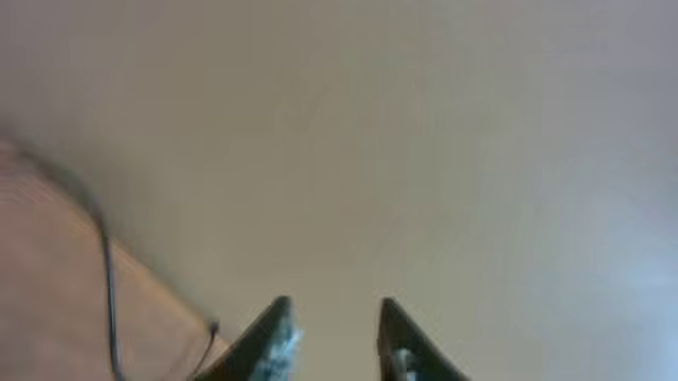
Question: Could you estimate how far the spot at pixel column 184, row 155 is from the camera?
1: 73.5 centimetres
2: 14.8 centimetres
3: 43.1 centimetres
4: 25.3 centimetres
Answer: 4: 25.3 centimetres

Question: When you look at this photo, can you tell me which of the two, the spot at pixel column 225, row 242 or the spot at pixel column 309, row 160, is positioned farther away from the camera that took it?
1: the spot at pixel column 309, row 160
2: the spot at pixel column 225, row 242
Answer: 2: the spot at pixel column 225, row 242

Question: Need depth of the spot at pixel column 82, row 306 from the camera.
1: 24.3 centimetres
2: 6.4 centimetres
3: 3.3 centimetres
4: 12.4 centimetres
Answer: 1: 24.3 centimetres

